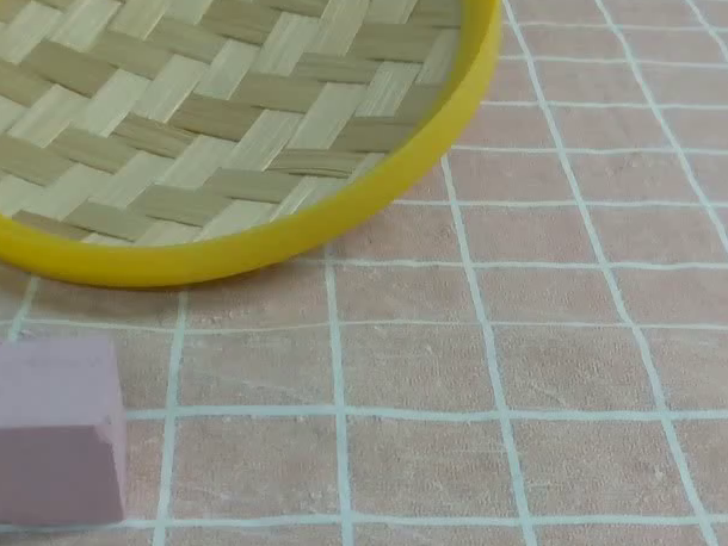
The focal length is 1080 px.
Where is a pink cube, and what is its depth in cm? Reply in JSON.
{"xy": [42, 389], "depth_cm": 26.2}
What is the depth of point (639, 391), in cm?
32.6
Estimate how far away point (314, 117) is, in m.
0.382
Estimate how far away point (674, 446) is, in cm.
30.9
